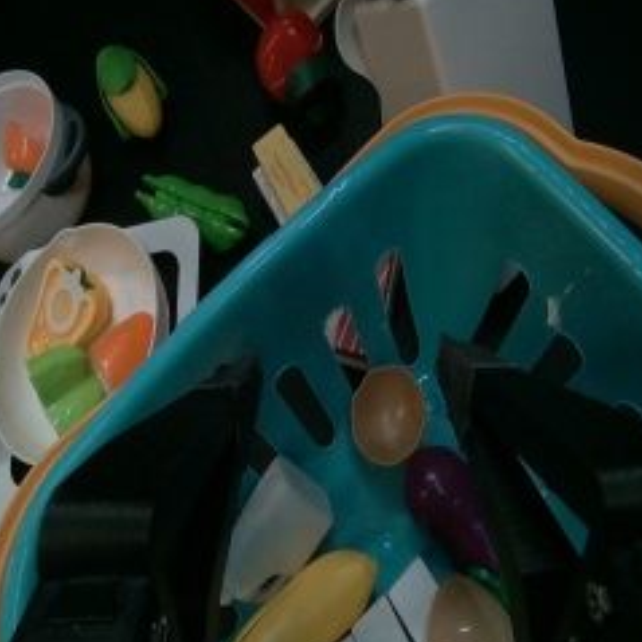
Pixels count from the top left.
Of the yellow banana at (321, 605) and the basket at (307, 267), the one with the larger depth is the yellow banana.
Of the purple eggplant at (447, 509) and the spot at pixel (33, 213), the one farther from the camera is the spot at pixel (33, 213).
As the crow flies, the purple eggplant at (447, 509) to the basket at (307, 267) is 115 millimetres.
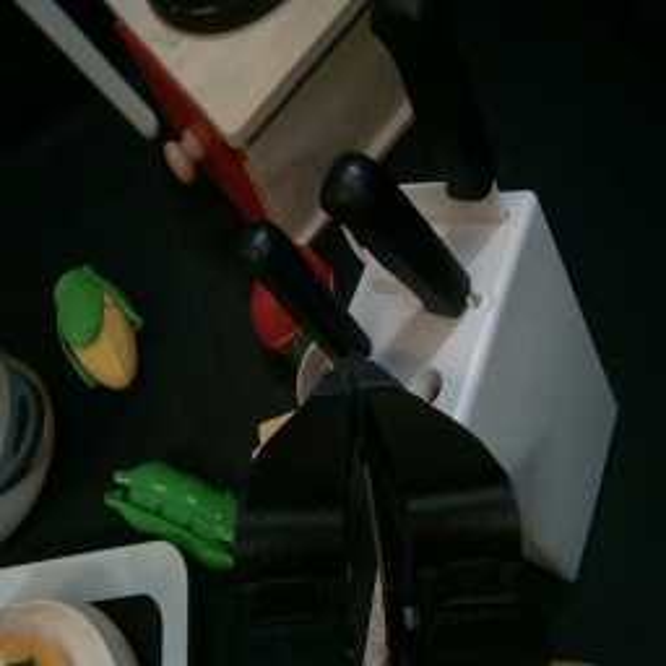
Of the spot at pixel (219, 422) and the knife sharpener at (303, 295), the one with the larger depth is the spot at pixel (219, 422).
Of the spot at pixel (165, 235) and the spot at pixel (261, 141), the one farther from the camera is the spot at pixel (165, 235).
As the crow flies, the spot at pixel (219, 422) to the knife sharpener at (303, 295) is 165 millimetres.
